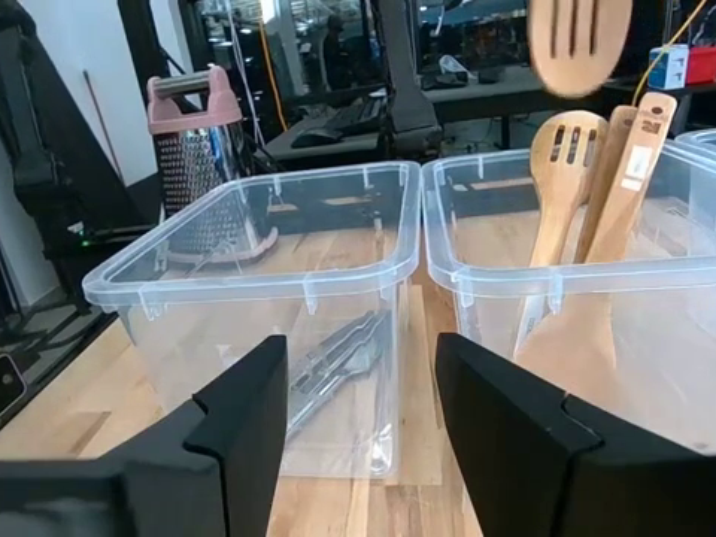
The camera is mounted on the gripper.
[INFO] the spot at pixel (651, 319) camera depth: 20.6cm.
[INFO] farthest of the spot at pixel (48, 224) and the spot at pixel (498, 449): The spot at pixel (48, 224).
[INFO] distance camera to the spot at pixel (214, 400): 7.2cm.
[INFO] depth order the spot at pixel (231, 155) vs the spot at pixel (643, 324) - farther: The spot at pixel (231, 155).
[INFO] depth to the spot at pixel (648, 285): 19.3cm.
